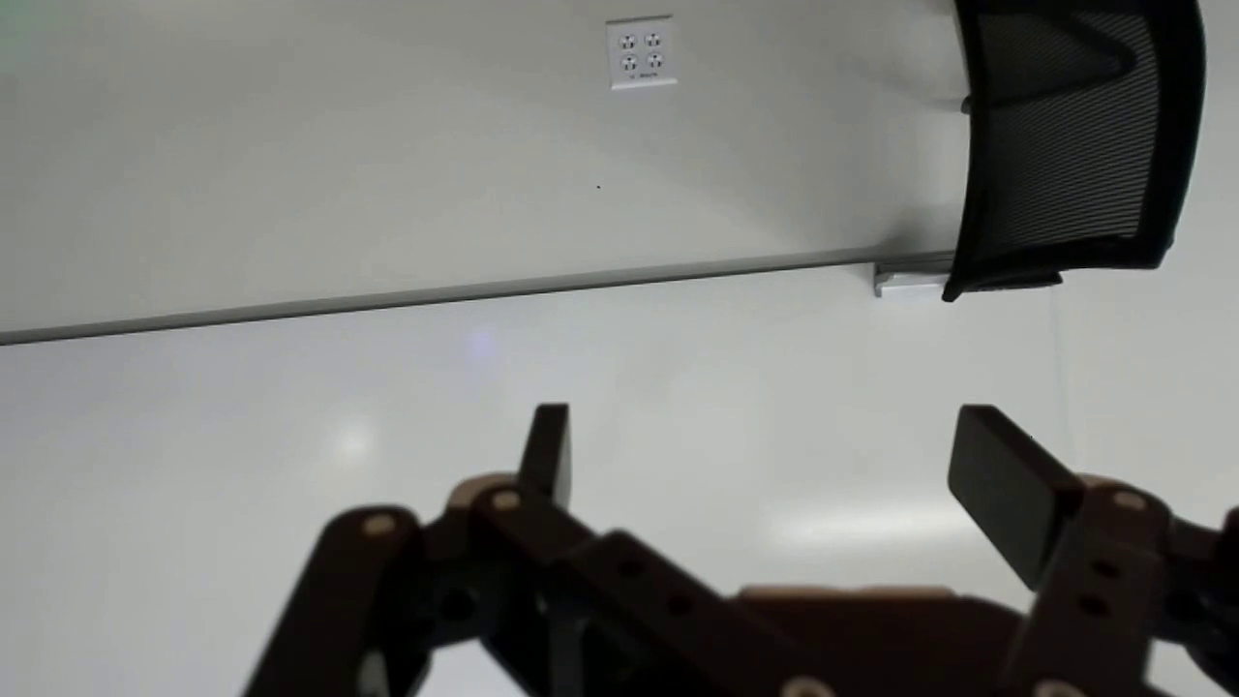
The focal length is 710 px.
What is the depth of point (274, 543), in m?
1.26
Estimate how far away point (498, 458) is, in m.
1.25
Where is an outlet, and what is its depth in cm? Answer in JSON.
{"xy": [643, 46], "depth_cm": 119.7}
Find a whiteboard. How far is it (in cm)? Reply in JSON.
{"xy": [763, 390], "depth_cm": 122.8}
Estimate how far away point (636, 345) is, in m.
1.24
